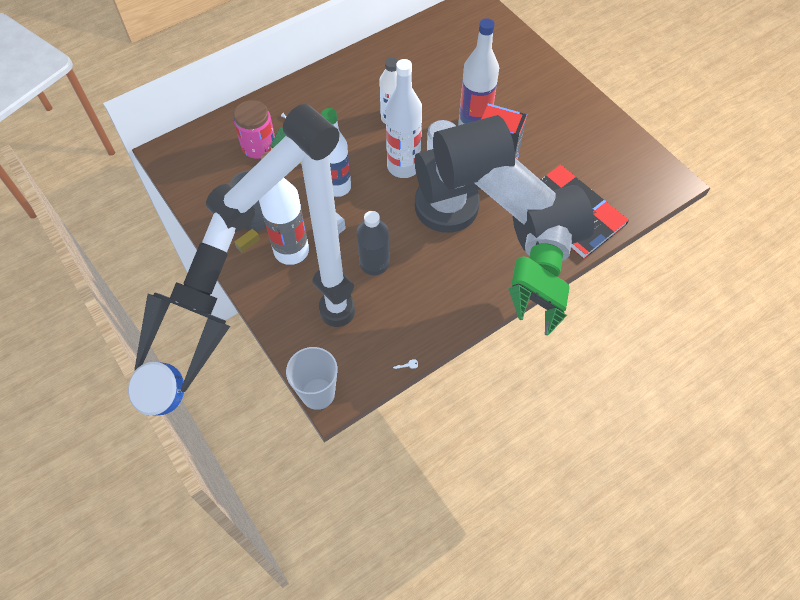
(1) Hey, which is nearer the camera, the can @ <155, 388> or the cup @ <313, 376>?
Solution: the can
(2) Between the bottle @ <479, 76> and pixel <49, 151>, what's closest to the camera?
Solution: the bottle @ <479, 76>
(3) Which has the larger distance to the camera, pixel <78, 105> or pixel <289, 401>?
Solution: pixel <78, 105>
